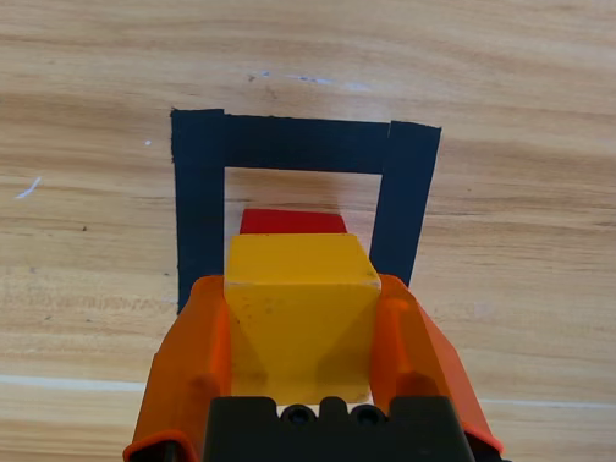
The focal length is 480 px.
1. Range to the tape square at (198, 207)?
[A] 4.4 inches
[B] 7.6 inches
B
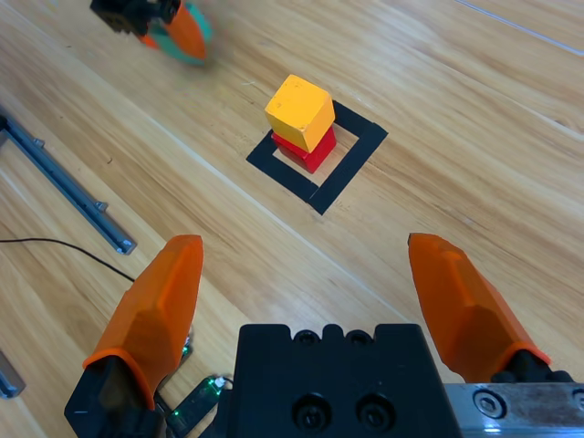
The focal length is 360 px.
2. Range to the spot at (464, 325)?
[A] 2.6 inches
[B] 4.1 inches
B
